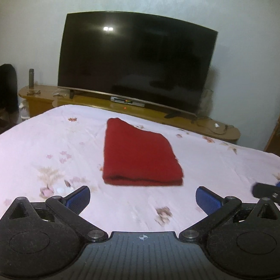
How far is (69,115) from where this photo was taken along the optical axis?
0.684 meters

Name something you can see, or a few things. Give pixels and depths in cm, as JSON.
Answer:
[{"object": "pale pink floral bedsheet", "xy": [36, 151], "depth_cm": 42.9}, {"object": "long wooden cabinet", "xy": [42, 97], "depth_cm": 119.8}]

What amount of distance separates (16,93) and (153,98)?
1.781 m

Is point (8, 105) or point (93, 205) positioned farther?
point (8, 105)

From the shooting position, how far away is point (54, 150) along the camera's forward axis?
45.5cm

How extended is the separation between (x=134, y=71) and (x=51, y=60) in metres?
1.009

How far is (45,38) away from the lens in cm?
128.5

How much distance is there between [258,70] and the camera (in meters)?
1.141

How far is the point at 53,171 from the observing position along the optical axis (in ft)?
1.242

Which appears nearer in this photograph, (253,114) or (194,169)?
(194,169)

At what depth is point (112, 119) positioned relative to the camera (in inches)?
24.41

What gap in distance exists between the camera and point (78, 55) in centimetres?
111.6

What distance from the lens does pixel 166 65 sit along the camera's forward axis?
1079 millimetres

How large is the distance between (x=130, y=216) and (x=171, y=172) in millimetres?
196

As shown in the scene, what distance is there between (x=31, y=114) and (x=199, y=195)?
1657 millimetres

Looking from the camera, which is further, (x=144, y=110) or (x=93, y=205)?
(x=144, y=110)

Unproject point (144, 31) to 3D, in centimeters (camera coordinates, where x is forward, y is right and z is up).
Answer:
(97.7, 2.5, 78.0)

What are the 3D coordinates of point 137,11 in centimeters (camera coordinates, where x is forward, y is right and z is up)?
(111.1, -3.1, 116.4)
